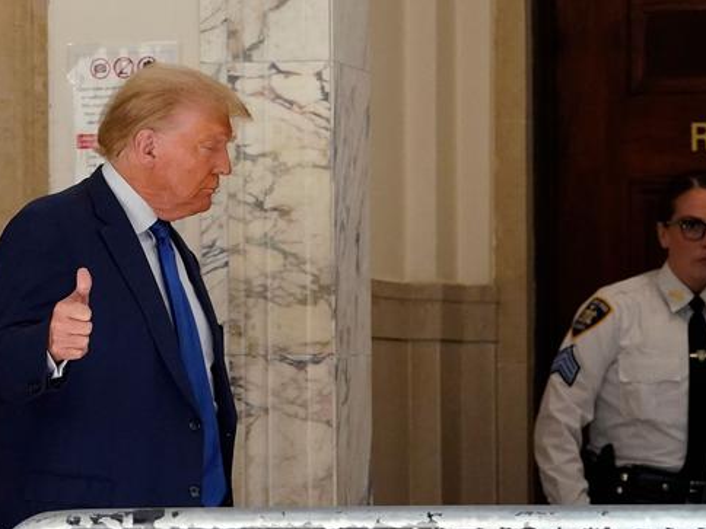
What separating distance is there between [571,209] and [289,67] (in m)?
2.74

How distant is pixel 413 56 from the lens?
8.32 metres

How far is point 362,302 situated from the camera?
6.40 metres

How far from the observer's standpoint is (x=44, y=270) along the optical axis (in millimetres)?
4610

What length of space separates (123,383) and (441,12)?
3.99 m

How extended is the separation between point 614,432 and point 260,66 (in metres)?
1.74

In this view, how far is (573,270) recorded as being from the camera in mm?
8658

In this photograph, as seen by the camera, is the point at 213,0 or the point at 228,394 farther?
the point at 213,0

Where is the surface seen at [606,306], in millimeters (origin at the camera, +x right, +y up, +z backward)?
(780, -130, -7111)

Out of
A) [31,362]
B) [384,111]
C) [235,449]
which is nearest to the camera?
[31,362]

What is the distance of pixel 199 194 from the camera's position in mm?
4905

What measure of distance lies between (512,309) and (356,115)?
2248 millimetres

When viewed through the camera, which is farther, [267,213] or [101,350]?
[267,213]

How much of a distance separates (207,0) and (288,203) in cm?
60

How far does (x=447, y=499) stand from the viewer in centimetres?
843

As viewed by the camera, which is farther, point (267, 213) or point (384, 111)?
point (384, 111)

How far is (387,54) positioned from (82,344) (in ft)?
12.8

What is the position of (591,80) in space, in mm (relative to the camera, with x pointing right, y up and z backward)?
(889, 685, -8603)

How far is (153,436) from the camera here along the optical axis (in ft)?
15.3

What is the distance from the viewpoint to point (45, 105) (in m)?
6.45

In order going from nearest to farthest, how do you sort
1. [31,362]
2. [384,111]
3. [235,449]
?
[31,362] → [235,449] → [384,111]

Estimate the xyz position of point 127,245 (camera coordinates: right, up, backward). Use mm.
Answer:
(-462, 39, -4734)

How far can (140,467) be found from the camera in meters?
4.66
